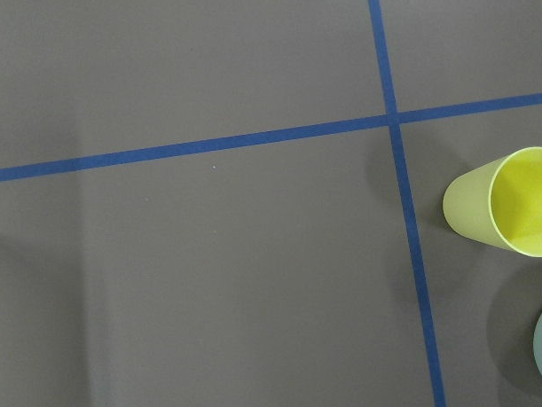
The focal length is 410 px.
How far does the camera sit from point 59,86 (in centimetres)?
33.4

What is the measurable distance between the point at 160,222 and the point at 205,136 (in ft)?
0.26

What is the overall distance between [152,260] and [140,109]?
12.4 cm

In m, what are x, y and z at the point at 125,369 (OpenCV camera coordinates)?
(-0.116, 0.132, 0.329)

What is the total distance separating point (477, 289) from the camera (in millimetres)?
361

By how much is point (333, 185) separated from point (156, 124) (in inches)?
6.16

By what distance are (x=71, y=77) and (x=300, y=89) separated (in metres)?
0.19

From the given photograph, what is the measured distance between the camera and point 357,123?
357mm

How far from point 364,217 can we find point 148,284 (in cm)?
18.8

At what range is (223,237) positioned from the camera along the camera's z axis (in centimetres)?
34.2

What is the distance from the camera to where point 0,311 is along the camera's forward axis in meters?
0.32

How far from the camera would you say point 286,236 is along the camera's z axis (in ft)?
1.14

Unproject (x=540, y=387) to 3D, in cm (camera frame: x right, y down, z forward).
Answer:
(24.1, 16.4, 36.3)

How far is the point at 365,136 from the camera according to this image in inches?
14.06

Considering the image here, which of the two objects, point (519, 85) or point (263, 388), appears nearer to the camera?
point (263, 388)

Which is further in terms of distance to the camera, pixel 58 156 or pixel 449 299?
pixel 449 299

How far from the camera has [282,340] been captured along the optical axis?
1.124 ft

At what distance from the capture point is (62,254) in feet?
1.08

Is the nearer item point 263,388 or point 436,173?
point 263,388

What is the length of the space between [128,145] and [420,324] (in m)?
0.29

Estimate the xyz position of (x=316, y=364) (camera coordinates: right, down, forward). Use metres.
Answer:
(0.038, 0.135, 0.345)
